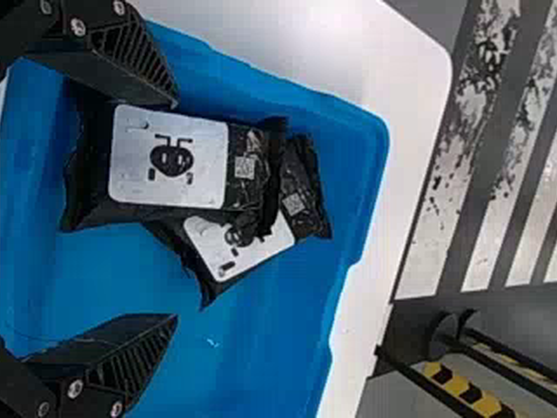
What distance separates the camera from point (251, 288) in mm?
355

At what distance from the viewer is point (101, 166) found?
0.712 feet

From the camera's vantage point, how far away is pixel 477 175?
2075 millimetres

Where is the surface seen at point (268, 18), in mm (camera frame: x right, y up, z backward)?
(-7, 149, -293)

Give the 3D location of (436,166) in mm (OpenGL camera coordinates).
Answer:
(786, 213, -1811)

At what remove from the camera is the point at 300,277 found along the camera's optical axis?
13.13 inches

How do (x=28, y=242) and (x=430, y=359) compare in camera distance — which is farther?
(x=430, y=359)

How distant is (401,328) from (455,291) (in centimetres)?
53.9

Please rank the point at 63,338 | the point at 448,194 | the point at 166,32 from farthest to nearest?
the point at 448,194 → the point at 63,338 → the point at 166,32

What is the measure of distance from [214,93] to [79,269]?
149mm

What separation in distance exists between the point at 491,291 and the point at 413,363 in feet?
3.074

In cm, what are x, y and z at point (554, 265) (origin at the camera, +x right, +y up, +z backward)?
(271.2, -55.9, -344.3)

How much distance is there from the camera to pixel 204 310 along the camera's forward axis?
0.333 m

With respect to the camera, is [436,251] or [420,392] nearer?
[436,251]

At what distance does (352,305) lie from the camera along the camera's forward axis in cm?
44.7

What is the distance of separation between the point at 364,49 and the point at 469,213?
2.080 m

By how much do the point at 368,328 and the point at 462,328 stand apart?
2.375 m

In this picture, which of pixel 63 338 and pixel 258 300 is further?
pixel 258 300

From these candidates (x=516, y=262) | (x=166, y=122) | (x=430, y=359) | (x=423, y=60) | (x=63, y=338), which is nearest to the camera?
(x=166, y=122)

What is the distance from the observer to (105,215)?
22.4cm

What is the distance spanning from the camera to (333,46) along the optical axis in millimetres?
333

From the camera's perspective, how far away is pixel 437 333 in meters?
2.240

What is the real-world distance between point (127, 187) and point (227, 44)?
5.25 inches
